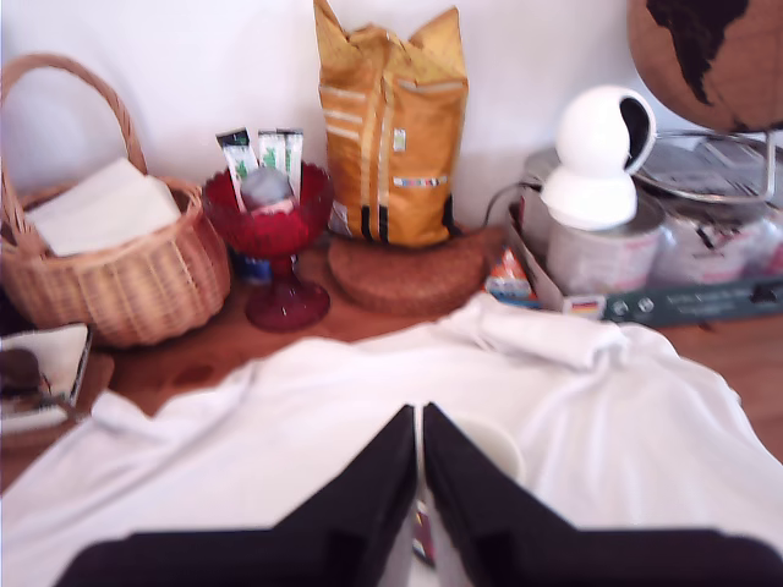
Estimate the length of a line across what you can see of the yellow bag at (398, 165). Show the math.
Physical size: about 21.7 cm
Edges: (390, 32), (403, 245)
Size in the image = sqrt((403 - 390)^2 + (245 - 32)^2) = 213 px
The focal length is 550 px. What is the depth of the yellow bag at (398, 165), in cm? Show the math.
Depth = focal length * physical size / size in the image = 550 * 21.7 / 213 = 56.0 cm
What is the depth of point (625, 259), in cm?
51.8
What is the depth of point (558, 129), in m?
0.505
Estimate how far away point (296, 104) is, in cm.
61.0
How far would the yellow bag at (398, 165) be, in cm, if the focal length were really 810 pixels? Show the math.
Depth = focal length * physical size / size in the image = 810 * 21.7 / 213 = 82.5 cm
